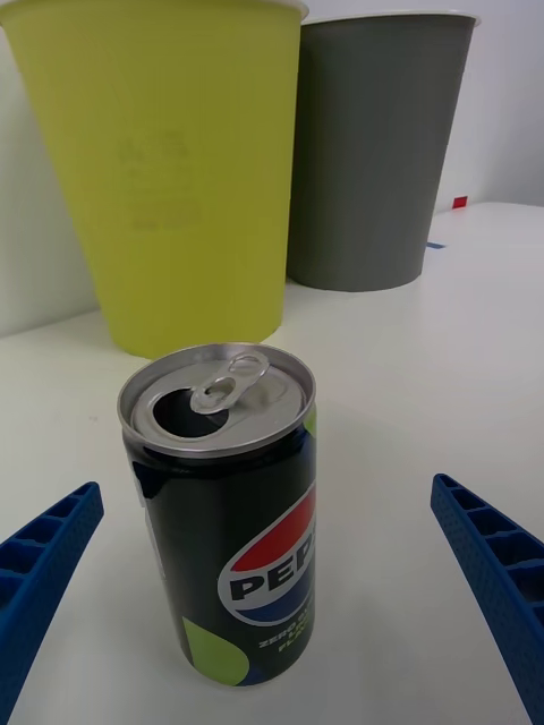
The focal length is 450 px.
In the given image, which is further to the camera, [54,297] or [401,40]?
[54,297]

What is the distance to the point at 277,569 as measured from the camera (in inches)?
4.83

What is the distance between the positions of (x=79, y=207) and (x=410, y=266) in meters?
0.327

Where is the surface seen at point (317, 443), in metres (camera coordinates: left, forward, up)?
(-0.028, 0.259, -0.046)

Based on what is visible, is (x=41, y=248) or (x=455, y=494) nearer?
(x=455, y=494)

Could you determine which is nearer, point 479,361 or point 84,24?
point 84,24

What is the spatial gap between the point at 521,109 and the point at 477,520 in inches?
35.67

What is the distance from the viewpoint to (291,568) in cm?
12.7

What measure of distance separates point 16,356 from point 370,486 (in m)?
0.318

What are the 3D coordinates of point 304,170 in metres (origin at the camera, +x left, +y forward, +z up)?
(-0.032, 0.421, 0.184)

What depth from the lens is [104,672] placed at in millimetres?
156

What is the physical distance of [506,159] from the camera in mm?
806

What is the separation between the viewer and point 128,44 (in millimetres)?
234

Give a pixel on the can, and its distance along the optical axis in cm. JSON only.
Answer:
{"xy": [227, 510], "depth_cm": 10.5}

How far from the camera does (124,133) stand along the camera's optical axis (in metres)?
0.262

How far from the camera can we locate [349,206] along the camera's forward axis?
0.422m

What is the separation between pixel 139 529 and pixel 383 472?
0.126m

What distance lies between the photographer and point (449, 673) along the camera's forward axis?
14.6cm
